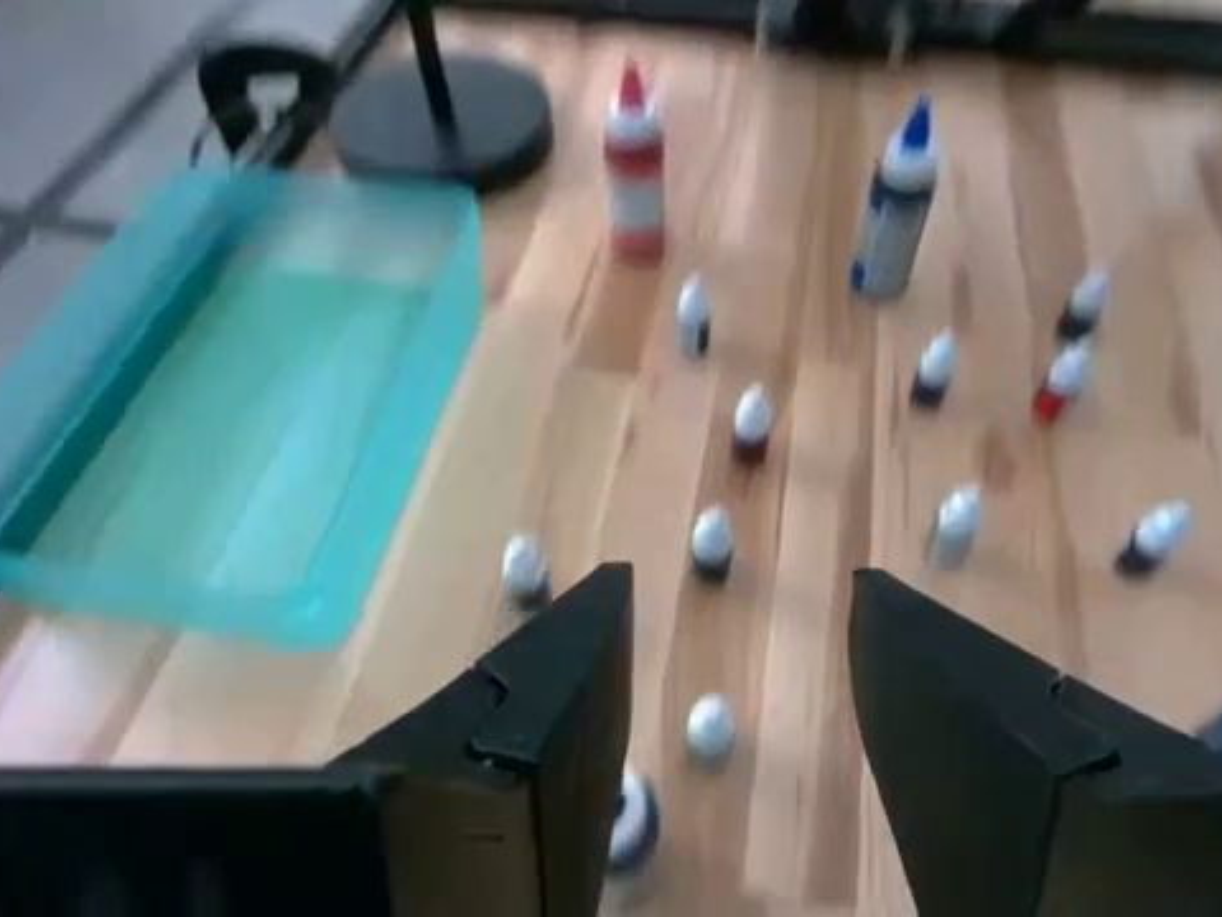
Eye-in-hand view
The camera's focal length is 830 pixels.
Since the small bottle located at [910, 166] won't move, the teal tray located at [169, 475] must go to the right in the image to meet it.
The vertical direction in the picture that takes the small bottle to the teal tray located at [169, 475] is down.
